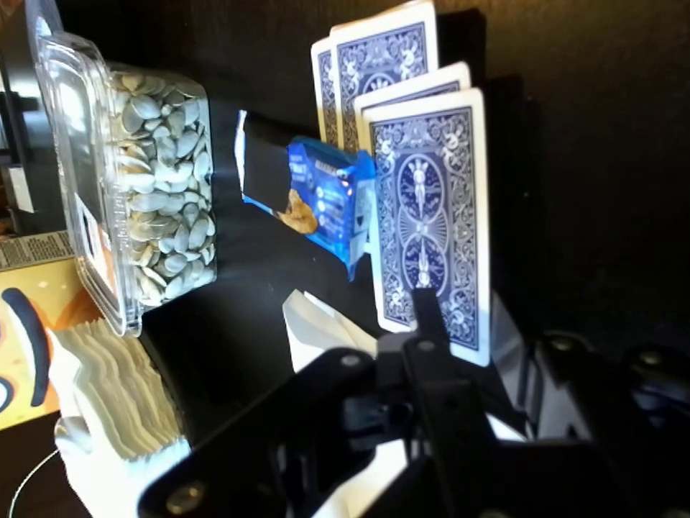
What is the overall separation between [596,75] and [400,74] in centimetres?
7.1

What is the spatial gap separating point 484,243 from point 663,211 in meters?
0.052

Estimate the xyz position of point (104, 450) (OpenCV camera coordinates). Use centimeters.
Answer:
(-18.4, 14.7, 41.4)

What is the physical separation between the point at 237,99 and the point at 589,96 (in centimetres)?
22.6

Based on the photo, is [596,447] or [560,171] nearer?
[596,447]

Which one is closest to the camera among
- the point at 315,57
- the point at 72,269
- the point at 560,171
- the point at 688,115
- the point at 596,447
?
the point at 596,447

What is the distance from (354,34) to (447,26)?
0.137 ft

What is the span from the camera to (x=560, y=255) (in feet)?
0.551

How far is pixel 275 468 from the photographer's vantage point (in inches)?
3.57

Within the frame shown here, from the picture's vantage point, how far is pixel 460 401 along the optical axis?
9.8 centimetres

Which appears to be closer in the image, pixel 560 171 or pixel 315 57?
pixel 560 171

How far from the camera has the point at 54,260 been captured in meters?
0.502

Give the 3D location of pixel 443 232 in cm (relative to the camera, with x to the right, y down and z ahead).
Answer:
(3.5, -0.9, 18.6)

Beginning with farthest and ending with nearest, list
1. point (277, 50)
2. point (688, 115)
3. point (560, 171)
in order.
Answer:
1. point (277, 50)
2. point (560, 171)
3. point (688, 115)

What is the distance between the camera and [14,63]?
3.085 feet

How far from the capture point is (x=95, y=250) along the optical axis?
39.7 centimetres

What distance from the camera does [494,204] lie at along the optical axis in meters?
0.185

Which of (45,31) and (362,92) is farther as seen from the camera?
(45,31)

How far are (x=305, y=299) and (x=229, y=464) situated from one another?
19.1 centimetres

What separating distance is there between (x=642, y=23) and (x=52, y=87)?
39.0 cm

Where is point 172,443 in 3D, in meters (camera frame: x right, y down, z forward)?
(-0.135, 0.145, 0.421)

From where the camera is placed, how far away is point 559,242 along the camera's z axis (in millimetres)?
167

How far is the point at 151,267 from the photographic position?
0.365m
